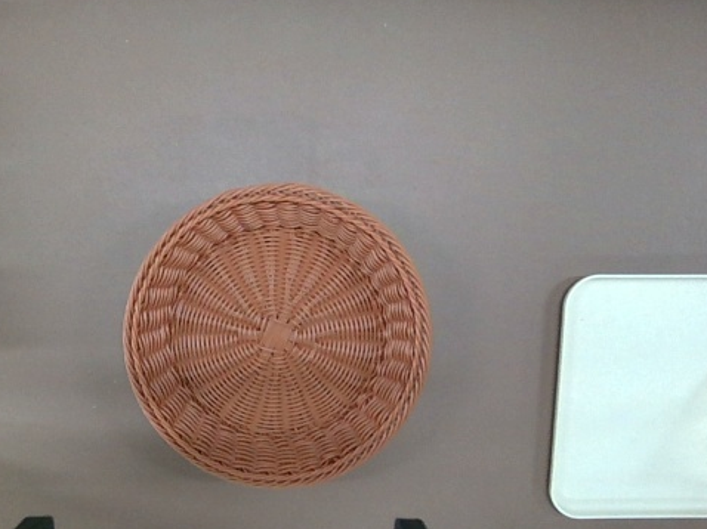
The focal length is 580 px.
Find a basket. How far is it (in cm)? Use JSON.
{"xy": [278, 327], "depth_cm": 58.6}
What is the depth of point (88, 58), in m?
0.563
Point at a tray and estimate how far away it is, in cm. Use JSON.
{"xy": [647, 342], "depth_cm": 60.0}
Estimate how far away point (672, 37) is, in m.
0.558
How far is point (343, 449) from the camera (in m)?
0.574
